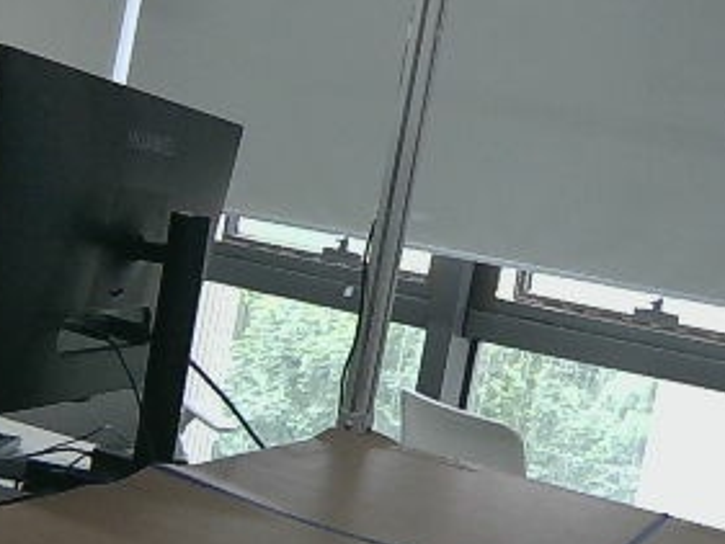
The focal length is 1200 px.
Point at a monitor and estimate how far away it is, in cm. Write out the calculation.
Location: (70, 272)
Edges: (43, 407), (126, 87)
Size in pixels = √((126 − 43)² + (407 − 87)²) = 331 px
Physical size ≈ 31.4 cm
Depth = focal length × physical size / size in pixels = 1200 × 31.4 / 331 = 113.8 cm
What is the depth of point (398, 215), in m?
1.395
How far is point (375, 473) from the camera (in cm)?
123.3
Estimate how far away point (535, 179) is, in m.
2.577
